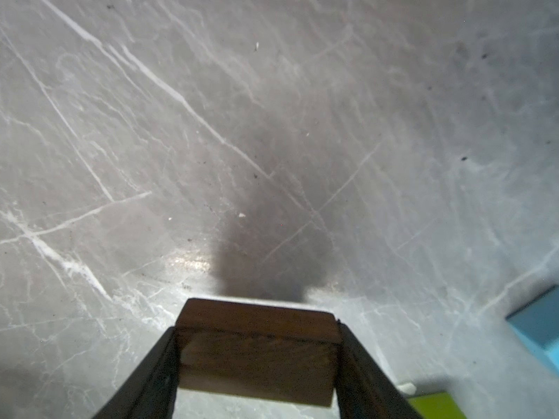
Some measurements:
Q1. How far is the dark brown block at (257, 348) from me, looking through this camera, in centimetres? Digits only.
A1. 8.4

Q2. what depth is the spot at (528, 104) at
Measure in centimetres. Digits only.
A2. 10.8

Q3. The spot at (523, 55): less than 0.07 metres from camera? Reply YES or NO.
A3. NO

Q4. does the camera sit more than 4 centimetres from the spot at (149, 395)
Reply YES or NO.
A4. YES

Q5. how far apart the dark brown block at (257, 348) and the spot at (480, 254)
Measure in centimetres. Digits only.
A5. 11.3

